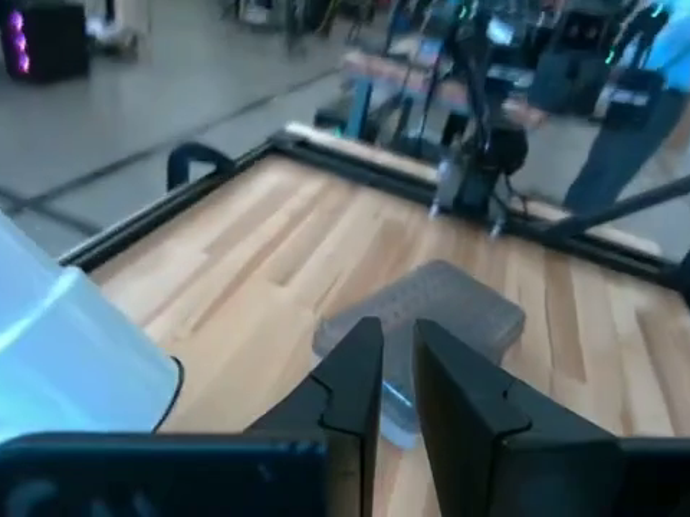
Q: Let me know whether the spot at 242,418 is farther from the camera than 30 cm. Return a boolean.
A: True
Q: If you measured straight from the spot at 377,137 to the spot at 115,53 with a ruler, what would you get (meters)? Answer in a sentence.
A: The direct distance between the spot at 377,137 and the spot at 115,53 works out to 2.213 m.
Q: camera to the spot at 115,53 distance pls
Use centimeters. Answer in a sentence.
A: The range from the camera to the spot at 115,53 is 298.6 cm.
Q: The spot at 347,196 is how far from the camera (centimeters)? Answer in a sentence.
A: The estimated depth of the spot at 347,196 from the camera is 74.9 cm.
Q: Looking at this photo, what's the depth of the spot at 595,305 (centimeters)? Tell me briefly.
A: The depth of the spot at 595,305 is 62.8 cm.
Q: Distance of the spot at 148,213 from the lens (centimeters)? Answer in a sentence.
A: The camera sees the spot at 148,213 at a depth of 58.5 cm.
